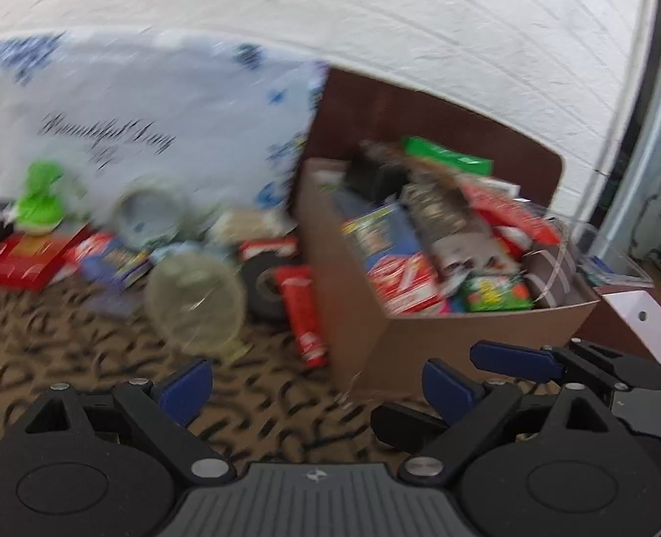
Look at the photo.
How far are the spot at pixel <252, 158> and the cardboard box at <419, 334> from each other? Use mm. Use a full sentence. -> The distance from the spot at pixel <252, 158> to the cardboard box at <419, 334> is 284 millimetres.
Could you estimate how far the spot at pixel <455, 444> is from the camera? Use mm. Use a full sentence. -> The range from the camera to the spot at pixel <455, 444> is 65 millimetres.
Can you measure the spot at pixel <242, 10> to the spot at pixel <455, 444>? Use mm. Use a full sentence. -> The vector from the spot at pixel <242, 10> to the spot at pixel <455, 444> has a length of 441 millimetres.
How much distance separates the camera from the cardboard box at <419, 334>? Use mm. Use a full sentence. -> The camera is separated from the cardboard box at <419, 334> by 252 millimetres.
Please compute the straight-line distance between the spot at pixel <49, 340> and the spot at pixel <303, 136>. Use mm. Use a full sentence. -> Measured point to point, the spot at pixel <49, 340> and the spot at pixel <303, 136> are 352 millimetres apart.
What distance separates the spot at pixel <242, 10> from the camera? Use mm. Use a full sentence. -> In this image, the depth of the spot at pixel <242, 10> is roughly 330 millimetres.
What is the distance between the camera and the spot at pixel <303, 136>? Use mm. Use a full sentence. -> The spot at pixel <303, 136> sits 414 millimetres from the camera.
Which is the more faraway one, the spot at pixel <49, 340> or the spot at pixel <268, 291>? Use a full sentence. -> Between the spot at pixel <268, 291> and the spot at pixel <49, 340>, the one that lies farther from the camera is the spot at pixel <268, 291>.
